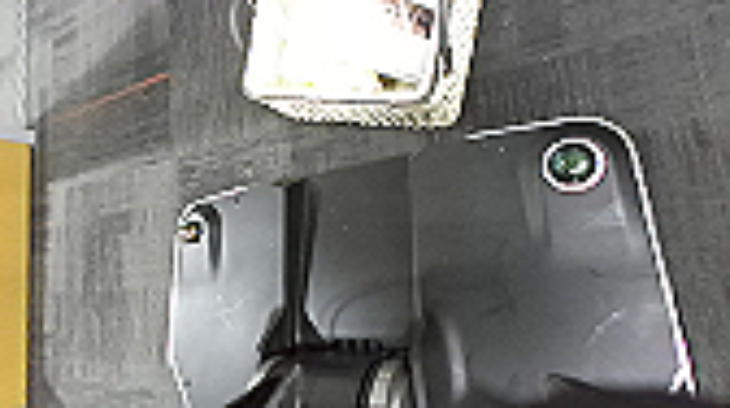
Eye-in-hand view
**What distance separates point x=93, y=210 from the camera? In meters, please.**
~1.203 m

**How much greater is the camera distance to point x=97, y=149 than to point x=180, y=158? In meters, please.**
~0.173 m

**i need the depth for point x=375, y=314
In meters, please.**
~0.470 m

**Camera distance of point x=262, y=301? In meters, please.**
~0.522 m

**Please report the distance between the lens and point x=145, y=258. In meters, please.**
~1.080 m

